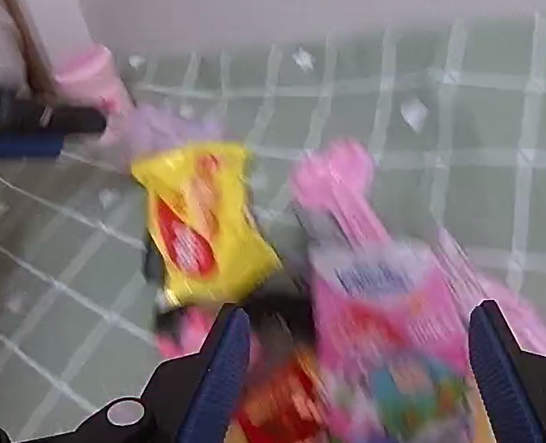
<question>Based on this photo, what's the distance between the spot at x=114, y=201 and the spot at x=316, y=216? Measure in m.</question>
<answer>0.137m</answer>
<question>For this image, determine the depth of the spot at x=396, y=96. Measure in m.</question>
<answer>0.287m</answer>
<question>Under 0.76m from the camera, the spot at x=114, y=201? Answer yes or no.</question>
<answer>yes</answer>
<question>Which is the far one, the spot at x=316, y=216 or the spot at x=112, y=123?</question>
<answer>the spot at x=112, y=123</answer>
<question>Is the spot at x=247, y=2 more distant from the camera than 0.66m? Answer yes or no.</question>
<answer>no</answer>
<question>Which one is deeper in the image, the spot at x=17, y=250 or the spot at x=515, y=62?</question>
<answer>the spot at x=17, y=250</answer>
